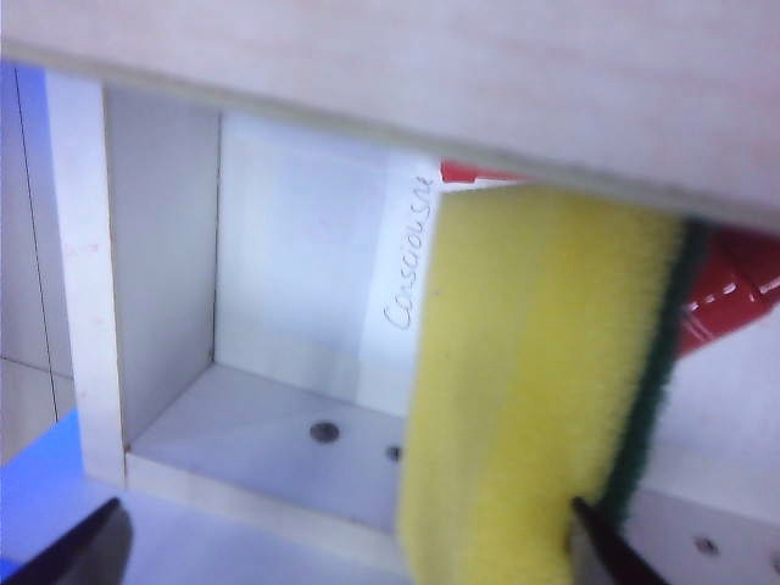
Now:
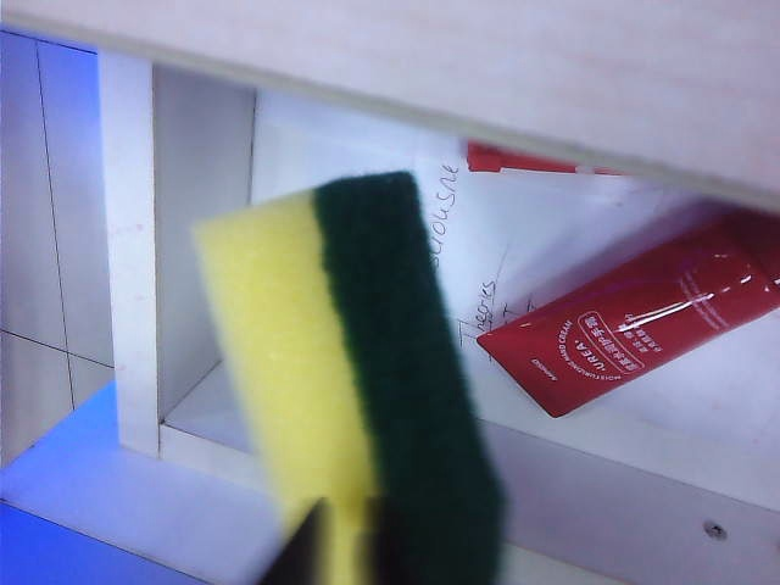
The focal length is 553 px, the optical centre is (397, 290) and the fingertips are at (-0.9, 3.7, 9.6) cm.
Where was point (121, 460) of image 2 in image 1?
[84, 490]
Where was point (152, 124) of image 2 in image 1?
[105, 143]
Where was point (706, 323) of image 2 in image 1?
[690, 334]
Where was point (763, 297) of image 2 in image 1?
[748, 307]
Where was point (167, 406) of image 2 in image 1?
[132, 433]
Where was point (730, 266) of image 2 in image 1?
[712, 275]
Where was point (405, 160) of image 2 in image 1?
[377, 172]
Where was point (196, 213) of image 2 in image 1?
[158, 232]
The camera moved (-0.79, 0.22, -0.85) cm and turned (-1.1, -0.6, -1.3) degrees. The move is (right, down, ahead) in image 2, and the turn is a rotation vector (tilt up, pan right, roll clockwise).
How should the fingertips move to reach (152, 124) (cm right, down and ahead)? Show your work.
Same point in image 1: (105, 143)
Lens distortion: small
Without the rotation = (105, 143) rotated by (1.1, 0.6, 1.3) degrees = (114, 126)
Disparity in x = 114 - 152 = -38 px
Pixels from centre = 114 - 397 = -283 px
Depth = (focal length * move right - pixels from centre * move ahead) / disparity = (553 * (-0.79) - (-283) * (-0.85)) / (-38) = (-436.87 - 240.55) / (-38) = -677.42 / (-38) = 17.8 cm
Right of the camera = (x - centre x) * depth / focal length = (152 - 397) * 17.8 / 553 = -7.9 cm
Down from the camera = (y - centre y) * depth / focal length = (124 - 290) * 17.8 / 553 = -5.3 cm
From the fingertips = (right, down, depth) - fingertips = (-7.9, -5.3, 17.8) - (-0.9, 3.7, 9.6) = (-7.0, -9.0, 8.2) cm
Is that point where the fingertips would close? no
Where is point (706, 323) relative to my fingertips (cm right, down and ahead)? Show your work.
Same point in image 1: (690, 334)
Lens distortion: small, but the point shifts too little to triangulate reliably
Estimated depth: about 18.9 cm
Right of the camera = (x - centre x) * depth / focal length = (706 - 397) * 18.9 / 553 = 10.6 cm
Down from the camera = (y - centre y) * depth / focal length = (323 - 290) * 18.9 / 553 = 1.1 cm
From the fingertips = (right, down, depth) - fingertips = (10.6, 1.1, 18.9) - (-0.9, 3.7, 9.6) = (11.5, -2.6, 9.3) cm
Is that point where the fingertips would close? no
